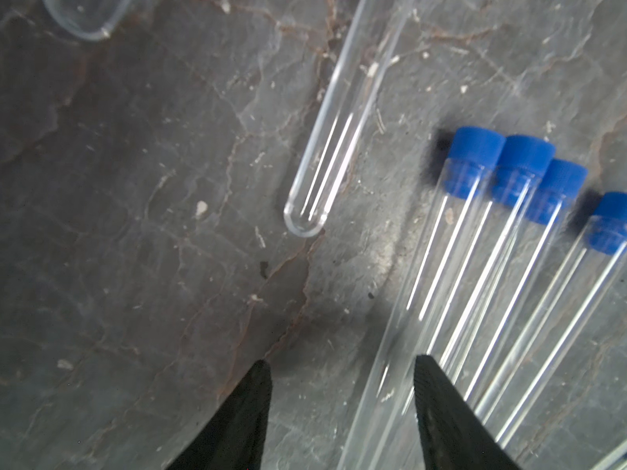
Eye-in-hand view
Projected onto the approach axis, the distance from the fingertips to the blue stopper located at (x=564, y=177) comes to 2 cm.
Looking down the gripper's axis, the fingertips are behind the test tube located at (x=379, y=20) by 4 cm.
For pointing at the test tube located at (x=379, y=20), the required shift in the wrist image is up.
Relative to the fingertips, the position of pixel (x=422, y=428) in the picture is lower.
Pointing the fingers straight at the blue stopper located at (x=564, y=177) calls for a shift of 7 cm right and 6 cm up.
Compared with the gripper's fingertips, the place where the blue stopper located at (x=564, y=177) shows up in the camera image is higher.
